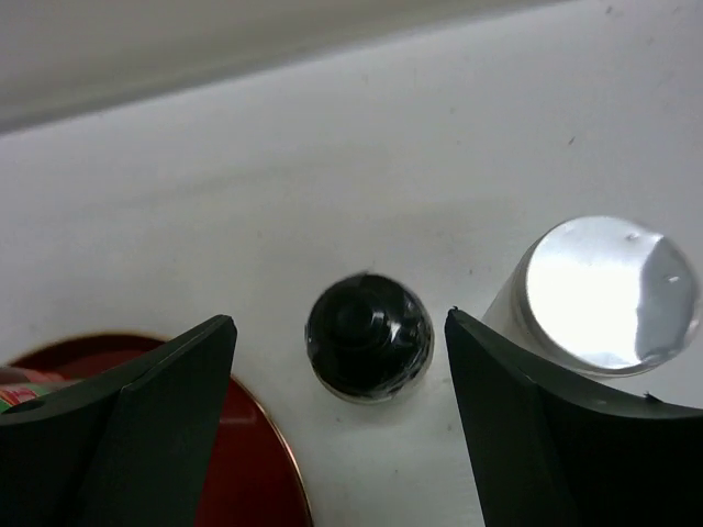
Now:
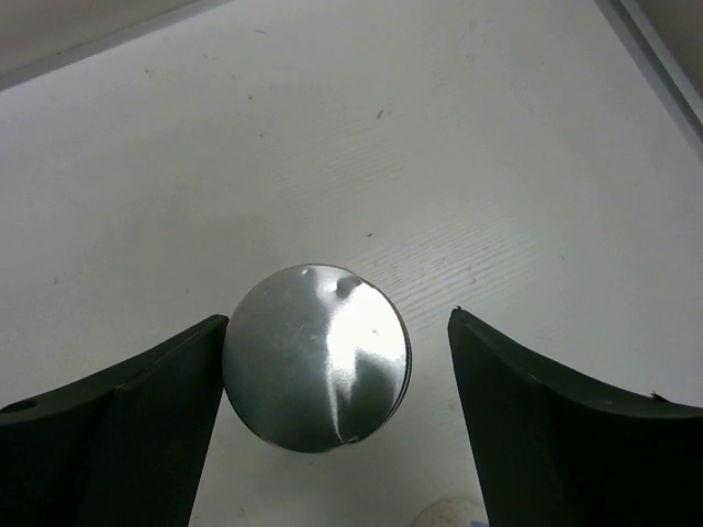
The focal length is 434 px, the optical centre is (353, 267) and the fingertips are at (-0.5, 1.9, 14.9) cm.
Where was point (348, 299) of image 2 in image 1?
[643, 247]
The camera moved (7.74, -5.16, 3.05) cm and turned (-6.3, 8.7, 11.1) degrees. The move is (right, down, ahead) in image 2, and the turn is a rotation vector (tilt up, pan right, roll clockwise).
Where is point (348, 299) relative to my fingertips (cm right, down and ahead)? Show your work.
In image 1: (643, 247)
Lens distortion: small
Corrected for the turn = (643, 247) rotated by (6.3, -8.7, -11.1) degrees = (547, 157)
Parallax in x = 547 - 348 = 199 px
Pixels from centre = 547 - 353 = 194 px
Depth = (focal length * move right - pixels from centre * move ahead) / parallax = (434 * 7.74 - 194 * 3.05) / 199 = (3359.16 - 591.7) / 199 = 2767.46 / 199 = 13.9 cm
Right of the camera = (x - centre x) * depth / focal length = (348 - 353) * 13.9 / 434 = -0.2 cm
Down from the camera = (y - centre y) * depth / focal length = (299 - 267) * 13.9 / 434 = 1.0 cm
Offset = (right, down, depth) - fingertips = (-0.2, 1.0, 13.9) - (-0.5, 1.9, 14.9) = (0.3, -0.9, -1.0) cm
Would closing now pinch that exact spot? maybe
